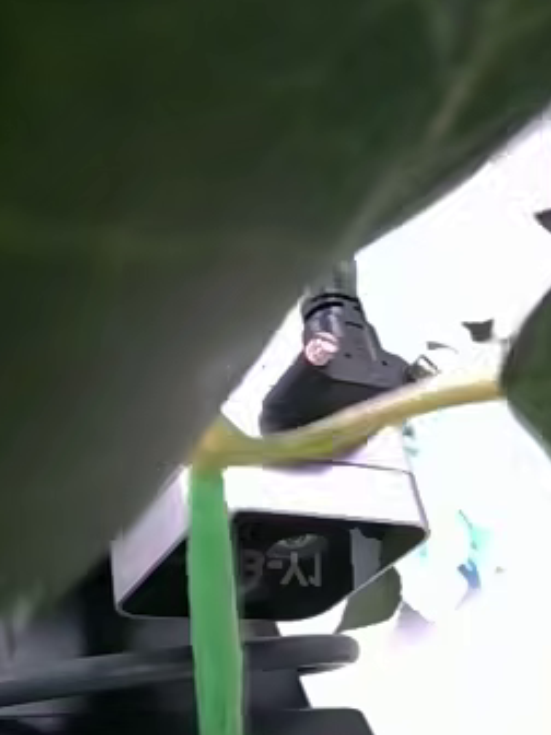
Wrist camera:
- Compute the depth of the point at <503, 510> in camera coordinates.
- From the lens, the point at <503, 510> is about 55.0 cm away.
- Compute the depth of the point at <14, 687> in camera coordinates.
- From the lens, the point at <14, 687> is about 14.8 cm away.
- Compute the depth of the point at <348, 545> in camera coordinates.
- From the lens, the point at <348, 545> is about 14.1 cm away.
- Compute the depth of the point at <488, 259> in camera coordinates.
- From the lens, the point at <488, 259> is about 76.1 cm away.
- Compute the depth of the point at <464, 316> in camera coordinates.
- From the lens, the point at <464, 316> is about 73.4 cm away.
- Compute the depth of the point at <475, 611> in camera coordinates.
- From the lens, the point at <475, 611> is about 49.0 cm away.
